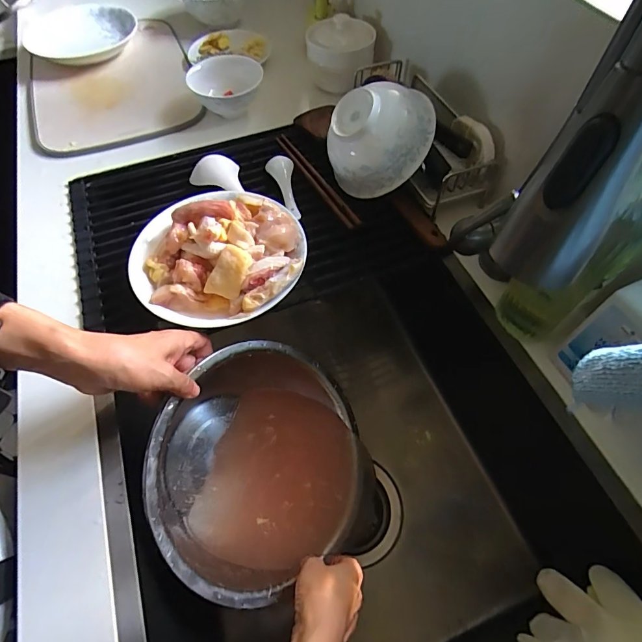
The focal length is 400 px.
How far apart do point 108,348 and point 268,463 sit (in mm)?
271

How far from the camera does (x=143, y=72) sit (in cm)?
74.1

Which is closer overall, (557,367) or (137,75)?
(557,367)

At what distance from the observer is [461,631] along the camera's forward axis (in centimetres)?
46.8

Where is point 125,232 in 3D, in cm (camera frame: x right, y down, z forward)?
(-26.2, -11.8, 53.2)

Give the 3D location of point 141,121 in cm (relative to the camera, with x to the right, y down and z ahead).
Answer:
(-29.6, -33.0, 65.6)

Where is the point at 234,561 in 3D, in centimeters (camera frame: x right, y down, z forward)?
(-9.9, 27.6, 45.5)

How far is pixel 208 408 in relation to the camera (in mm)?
532

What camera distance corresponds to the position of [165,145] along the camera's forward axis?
2.060 feet

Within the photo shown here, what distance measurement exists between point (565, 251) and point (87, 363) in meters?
0.339

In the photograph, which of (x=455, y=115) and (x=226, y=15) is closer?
(x=455, y=115)

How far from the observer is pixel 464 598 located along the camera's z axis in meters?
0.499

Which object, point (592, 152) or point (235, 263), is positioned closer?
point (592, 152)

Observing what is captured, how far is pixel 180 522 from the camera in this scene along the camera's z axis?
46.8 cm

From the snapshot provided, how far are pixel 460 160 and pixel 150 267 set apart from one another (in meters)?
0.399

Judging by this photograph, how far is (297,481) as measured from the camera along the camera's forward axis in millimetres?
504

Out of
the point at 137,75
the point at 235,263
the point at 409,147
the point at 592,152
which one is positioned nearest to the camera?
the point at 592,152

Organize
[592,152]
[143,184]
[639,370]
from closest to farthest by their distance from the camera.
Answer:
[639,370] < [592,152] < [143,184]

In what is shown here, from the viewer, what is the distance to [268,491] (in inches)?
19.68

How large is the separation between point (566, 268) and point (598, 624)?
0.303m

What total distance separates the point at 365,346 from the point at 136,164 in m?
0.457

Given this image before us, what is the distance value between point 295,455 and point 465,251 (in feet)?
1.078

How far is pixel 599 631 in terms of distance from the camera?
311 millimetres
